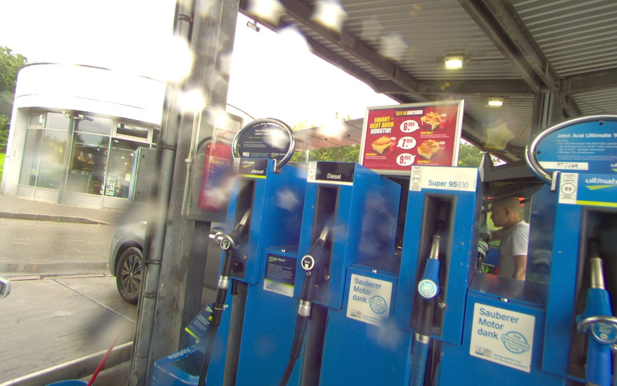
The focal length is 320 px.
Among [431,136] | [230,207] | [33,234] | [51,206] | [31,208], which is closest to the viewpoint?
[431,136]

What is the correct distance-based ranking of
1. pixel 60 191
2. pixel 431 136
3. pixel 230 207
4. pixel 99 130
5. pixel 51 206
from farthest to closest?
pixel 99 130 > pixel 60 191 > pixel 51 206 > pixel 230 207 > pixel 431 136

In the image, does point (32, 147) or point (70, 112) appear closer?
point (70, 112)

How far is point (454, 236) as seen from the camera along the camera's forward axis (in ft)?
7.22

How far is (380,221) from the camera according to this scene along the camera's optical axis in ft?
4.70

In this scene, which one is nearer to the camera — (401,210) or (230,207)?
(401,210)

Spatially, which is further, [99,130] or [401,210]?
[99,130]

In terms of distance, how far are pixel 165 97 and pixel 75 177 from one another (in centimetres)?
1446

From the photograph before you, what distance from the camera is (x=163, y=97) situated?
6.99 ft

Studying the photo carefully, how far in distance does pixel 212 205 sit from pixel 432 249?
1.46 m

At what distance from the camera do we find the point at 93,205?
13.0 m

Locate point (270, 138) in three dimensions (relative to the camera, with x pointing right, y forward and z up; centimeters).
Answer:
(-18, 144, 28)

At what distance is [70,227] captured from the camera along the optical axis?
8622 mm

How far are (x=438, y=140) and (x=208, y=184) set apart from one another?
1205mm

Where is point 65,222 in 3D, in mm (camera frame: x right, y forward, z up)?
(-7069, 9175, -591)

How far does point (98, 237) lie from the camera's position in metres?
7.85

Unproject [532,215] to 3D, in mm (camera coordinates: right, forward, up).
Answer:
(884, 1259, -52)

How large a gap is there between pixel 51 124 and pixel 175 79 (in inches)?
752

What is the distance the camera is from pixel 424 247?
2.29 m

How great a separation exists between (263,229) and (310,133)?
11599 mm

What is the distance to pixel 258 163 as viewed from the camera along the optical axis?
1.39 metres

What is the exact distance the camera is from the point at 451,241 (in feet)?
7.34

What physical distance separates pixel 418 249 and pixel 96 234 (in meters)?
8.62
